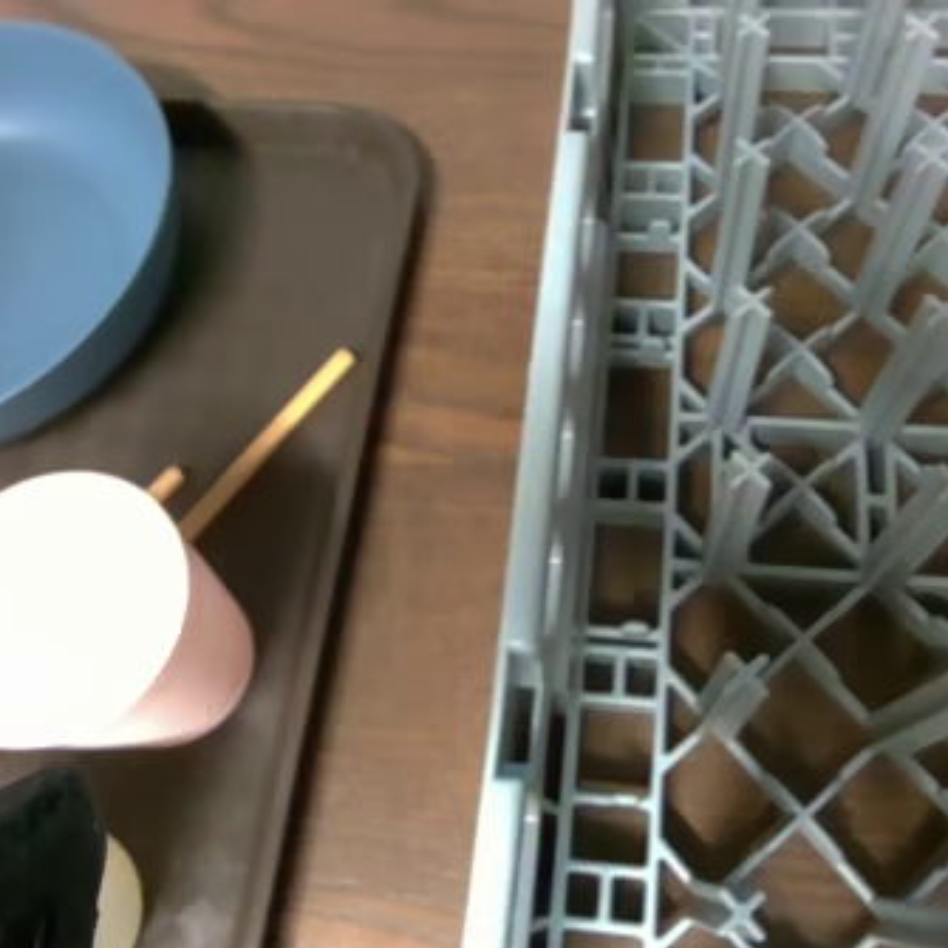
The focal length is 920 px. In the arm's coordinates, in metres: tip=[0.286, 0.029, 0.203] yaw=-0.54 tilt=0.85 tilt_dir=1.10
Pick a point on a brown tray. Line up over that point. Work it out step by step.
Brown tray: at (301, 174)
Where the gripper would land: (591, 888)
Error right in the image ≈ -0.122 m
Error up in the image ≈ 0.291 m
Image right, in the arm's axes = (cos(yaw), sin(yaw)) = (cos(-0.54), sin(-0.54)) = (0.858, -0.514)
Image up, in the arm's axes = (-sin(yaw), cos(yaw)) = (0.514, 0.858)
Move = error right × image right + error up × image up = -0.122 × (0.858, -0.514) + 0.291 × (0.514, 0.858) = (0.045, 0.312) m
Target = tip + move = (0.286, 0.029) + (0.045, 0.312) = (0.331, 0.341) m
Distance to move = √(0.045² + 0.312²) = 0.315 m
Lined up before moving (within 0.02 m)? 0.315 ≥ 0.02, so no
